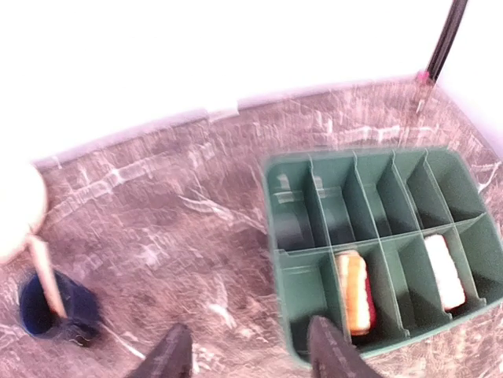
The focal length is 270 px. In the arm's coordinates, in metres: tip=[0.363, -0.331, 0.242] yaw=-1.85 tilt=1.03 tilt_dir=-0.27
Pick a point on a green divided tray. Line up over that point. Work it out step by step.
Green divided tray: pixel (339, 201)
Going straight down, the gripper lands at: (253, 348)
Offset right in the picture: about 0.131 m
Offset up in the picture: about 0.196 m
Picture right, in the arm's axes = (cos(yaw), sin(yaw)) = (cos(-1.85), sin(-1.85)) = (-0.276, -0.961)
Picture up, in the arm's axes = (-sin(yaw), cos(yaw)) = (0.961, -0.276)
Move = offset right * picture right + offset up * picture up = 0.131 * (-0.276, -0.961) + 0.196 * (0.961, -0.276) = (0.152, -0.180) m
Target = tip + move = (0.363, -0.331) + (0.152, -0.180) = (0.515, -0.511) m
Distance to move = sqrt(0.152^2 + (-0.180)^2) = 0.236 m
Lined up already (within 0.02 m)? 0.236 >= 0.02, so no
